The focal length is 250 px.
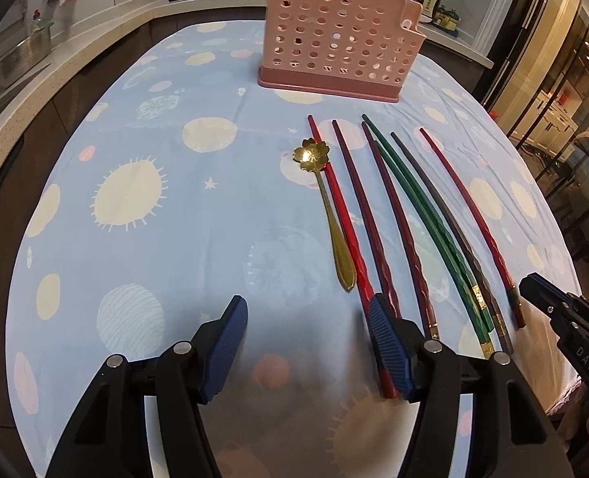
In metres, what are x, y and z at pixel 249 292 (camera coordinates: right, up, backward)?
(-0.026, -0.031, -0.139)

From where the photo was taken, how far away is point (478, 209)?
200mm

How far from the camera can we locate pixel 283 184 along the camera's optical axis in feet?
0.588

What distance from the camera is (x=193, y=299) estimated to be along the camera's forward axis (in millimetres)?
132

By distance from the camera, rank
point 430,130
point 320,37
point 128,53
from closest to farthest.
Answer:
point 320,37 < point 430,130 < point 128,53

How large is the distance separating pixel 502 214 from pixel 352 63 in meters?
0.240

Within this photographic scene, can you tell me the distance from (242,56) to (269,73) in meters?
0.106

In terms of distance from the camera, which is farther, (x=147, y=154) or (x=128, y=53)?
(x=128, y=53)

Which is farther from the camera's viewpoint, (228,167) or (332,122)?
(332,122)

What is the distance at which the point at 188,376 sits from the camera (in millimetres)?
67

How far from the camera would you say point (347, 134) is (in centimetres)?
21.9

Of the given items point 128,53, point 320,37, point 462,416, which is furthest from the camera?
point 128,53

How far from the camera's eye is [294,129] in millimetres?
213

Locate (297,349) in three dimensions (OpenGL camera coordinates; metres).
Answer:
(0.001, -0.060, -0.126)

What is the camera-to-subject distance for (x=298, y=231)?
0.532ft

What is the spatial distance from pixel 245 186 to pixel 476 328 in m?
0.201

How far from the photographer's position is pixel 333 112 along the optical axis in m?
0.235

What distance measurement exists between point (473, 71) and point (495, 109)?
591mm

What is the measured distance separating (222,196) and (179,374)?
0.127 m

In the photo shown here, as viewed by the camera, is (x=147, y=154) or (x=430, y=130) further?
(x=430, y=130)

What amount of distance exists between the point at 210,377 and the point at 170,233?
10.8cm

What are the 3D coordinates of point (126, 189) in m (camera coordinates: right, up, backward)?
(-0.132, 0.038, -0.160)

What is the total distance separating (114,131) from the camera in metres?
0.190
